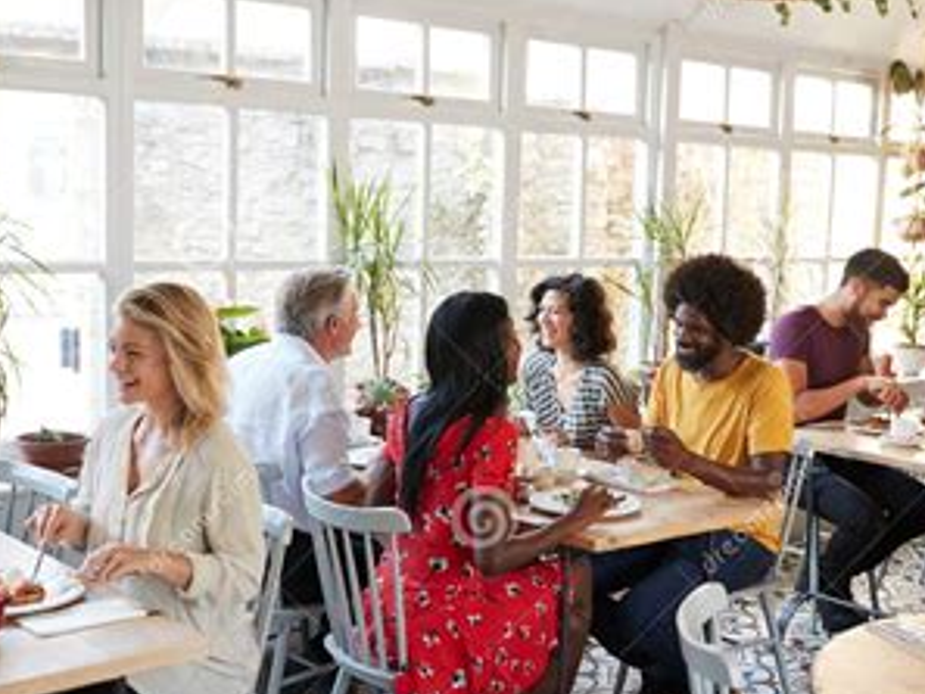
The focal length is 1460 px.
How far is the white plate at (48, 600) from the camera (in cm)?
256.1
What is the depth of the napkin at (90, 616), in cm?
248.0
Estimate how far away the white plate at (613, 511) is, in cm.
365.2
